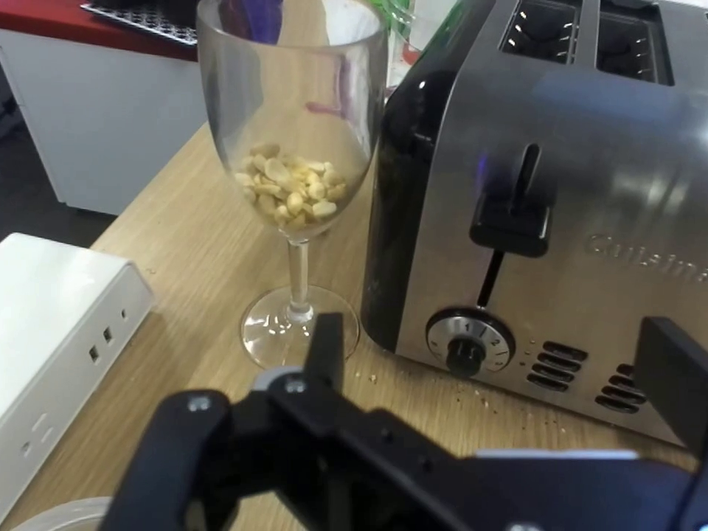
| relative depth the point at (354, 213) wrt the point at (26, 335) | 17.8 cm |
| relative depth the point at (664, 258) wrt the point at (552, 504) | 14.9 cm |
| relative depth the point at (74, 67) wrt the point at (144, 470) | 125.5 cm |
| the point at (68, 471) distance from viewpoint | 28.8 cm |
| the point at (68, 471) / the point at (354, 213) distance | 26.9 cm |
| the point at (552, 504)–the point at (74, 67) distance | 153.1 cm |
